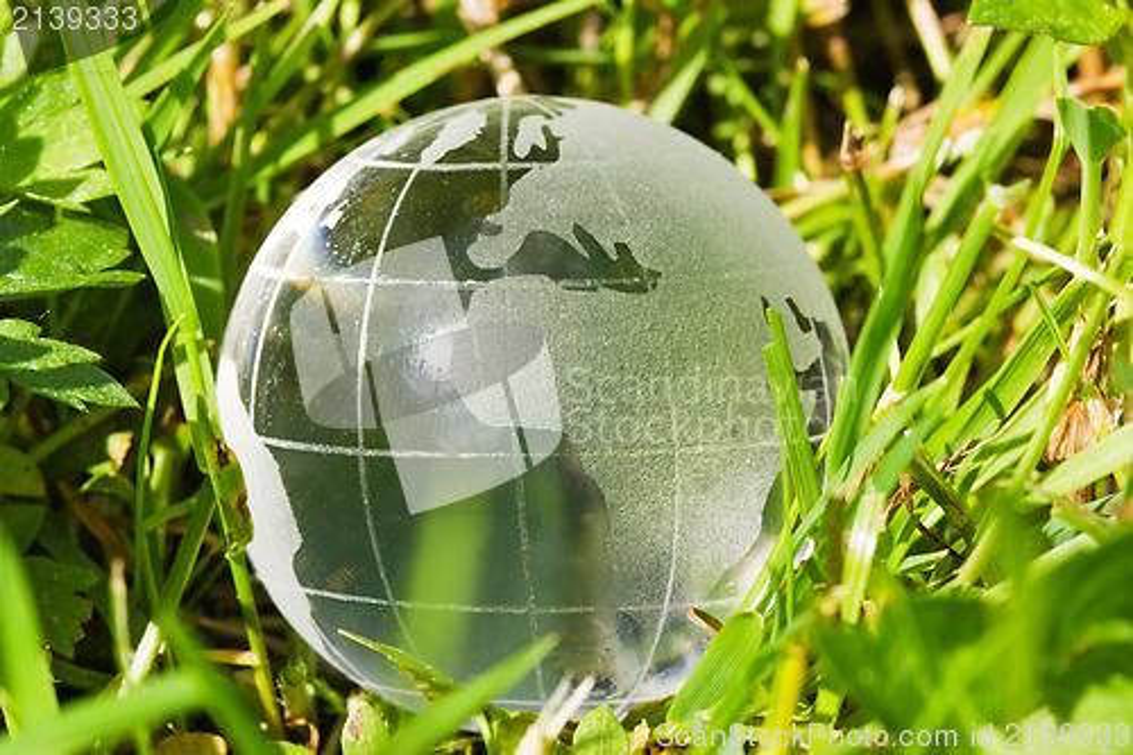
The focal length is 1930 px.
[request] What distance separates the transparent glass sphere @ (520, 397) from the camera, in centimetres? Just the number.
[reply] 18.9
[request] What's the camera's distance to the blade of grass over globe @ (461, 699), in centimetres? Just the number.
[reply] 14.8
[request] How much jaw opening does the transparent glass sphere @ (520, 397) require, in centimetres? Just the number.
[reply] 5.9
